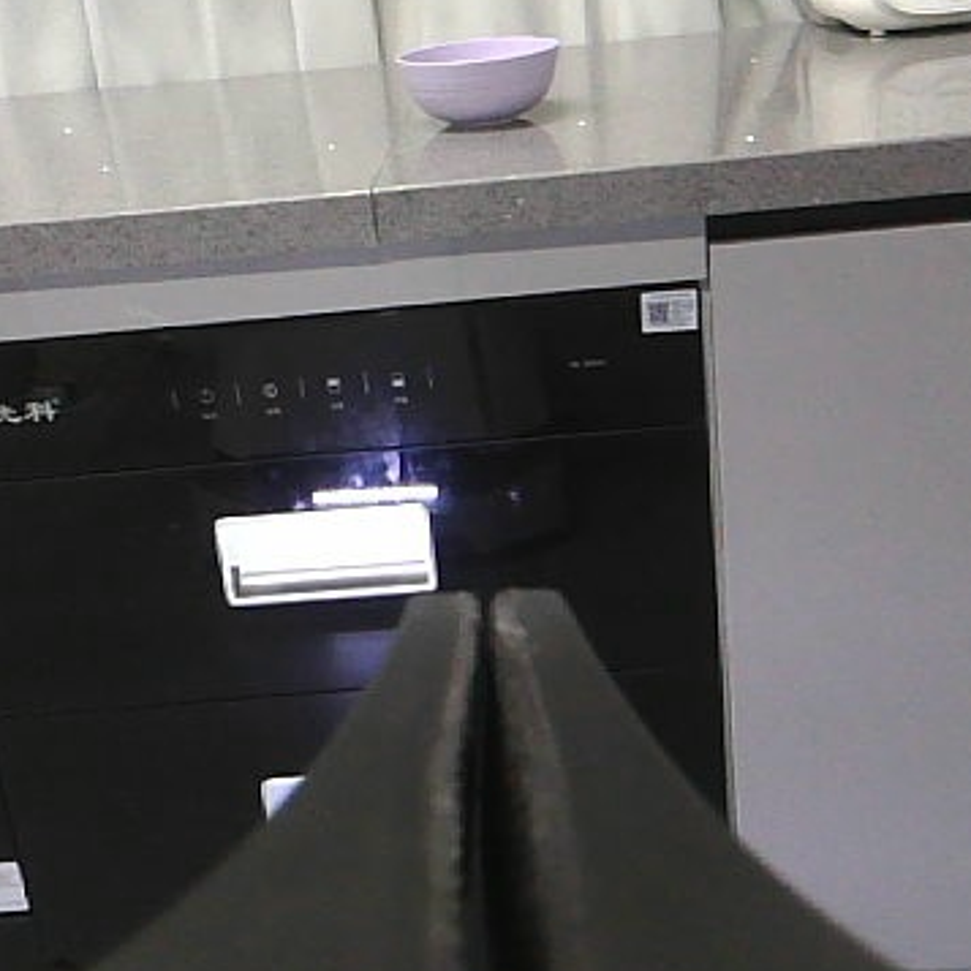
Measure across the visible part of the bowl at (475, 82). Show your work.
Physical size ≈ 11.4 cm
Edges: (405, 88), (549, 76)
Apparent size = √((549 - 405)² + (88 - 76)²) = 144 px
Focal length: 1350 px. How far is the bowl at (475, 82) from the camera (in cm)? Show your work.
Depth = focal length · physical size / apparent size = 1350 · 11.4 / 144 = 106.9 cm
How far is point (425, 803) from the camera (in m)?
0.082
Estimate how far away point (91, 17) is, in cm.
151.0
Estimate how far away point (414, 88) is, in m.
1.075
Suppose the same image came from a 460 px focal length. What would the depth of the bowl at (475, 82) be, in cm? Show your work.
Depth = focal length · physical size / apparent size = 460 · 11.4 / 144 = 36.4 cm
